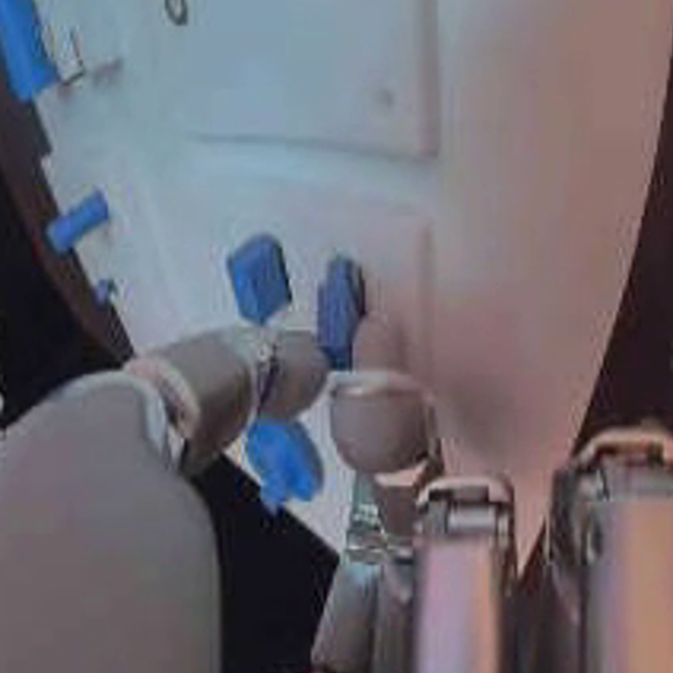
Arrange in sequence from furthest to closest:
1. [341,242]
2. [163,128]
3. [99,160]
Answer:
[99,160] > [163,128] > [341,242]

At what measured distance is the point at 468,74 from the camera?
3.68 inches

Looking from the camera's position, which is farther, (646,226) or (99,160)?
(99,160)

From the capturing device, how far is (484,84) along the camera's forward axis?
9.2 cm

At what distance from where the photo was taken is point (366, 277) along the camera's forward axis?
5.52 inches

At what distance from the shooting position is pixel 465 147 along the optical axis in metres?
0.102

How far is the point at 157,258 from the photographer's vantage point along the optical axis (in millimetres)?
237

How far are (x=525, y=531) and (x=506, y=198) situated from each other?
9.5cm

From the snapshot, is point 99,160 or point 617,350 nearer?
point 617,350

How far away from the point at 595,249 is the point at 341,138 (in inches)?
2.73

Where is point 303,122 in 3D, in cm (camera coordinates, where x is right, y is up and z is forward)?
(-0.9, 5.1, 12.6)

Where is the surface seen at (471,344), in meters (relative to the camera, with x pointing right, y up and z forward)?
(0.040, -0.001, 0.126)

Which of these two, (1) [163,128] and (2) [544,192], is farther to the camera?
(1) [163,128]

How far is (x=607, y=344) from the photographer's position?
9.8cm

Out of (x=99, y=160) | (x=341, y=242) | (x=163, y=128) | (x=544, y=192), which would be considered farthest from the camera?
(x=99, y=160)

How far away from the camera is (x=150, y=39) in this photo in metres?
0.153

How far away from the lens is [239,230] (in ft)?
0.569

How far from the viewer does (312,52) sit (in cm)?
11.2

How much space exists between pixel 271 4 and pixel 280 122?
0.096 feet

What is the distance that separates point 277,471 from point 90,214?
166 millimetres

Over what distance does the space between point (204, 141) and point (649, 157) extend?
0.479ft

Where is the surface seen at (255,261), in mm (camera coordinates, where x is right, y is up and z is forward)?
(-28, 21, 149)

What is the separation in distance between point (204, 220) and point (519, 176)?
135 mm
